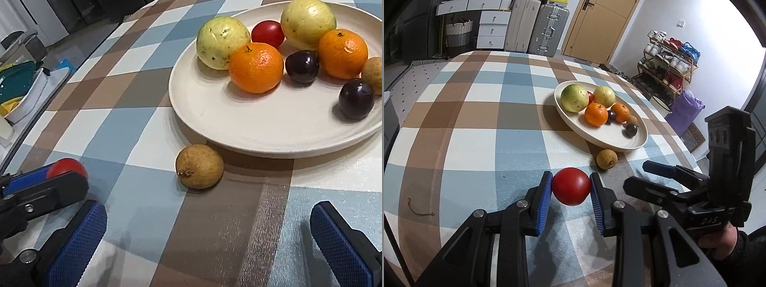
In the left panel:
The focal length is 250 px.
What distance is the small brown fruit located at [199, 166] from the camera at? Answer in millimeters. About 145 mm from the camera.
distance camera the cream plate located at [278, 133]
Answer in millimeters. The camera is 166 mm from the cream plate located at [278, 133].
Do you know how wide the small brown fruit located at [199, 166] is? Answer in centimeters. I'd estimate 3.0 cm.
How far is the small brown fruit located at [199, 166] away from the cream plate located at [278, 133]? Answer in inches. That's roughly 2.4 in.
